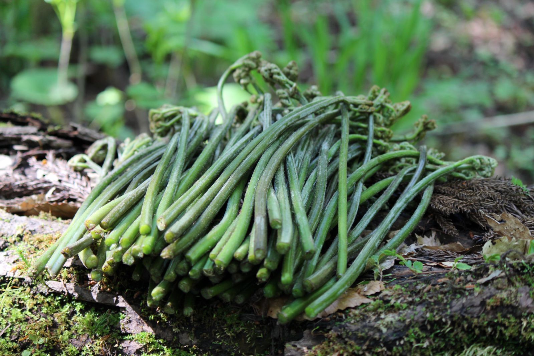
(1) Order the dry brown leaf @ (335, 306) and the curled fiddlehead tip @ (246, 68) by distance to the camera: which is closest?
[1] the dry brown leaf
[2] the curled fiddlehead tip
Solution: [1]
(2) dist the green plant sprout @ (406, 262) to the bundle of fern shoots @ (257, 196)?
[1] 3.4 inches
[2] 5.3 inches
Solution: [2]
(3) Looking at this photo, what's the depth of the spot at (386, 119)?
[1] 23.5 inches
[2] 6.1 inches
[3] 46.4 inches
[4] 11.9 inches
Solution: [1]
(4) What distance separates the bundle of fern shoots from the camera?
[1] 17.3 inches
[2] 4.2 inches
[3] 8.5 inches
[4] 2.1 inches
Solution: [1]
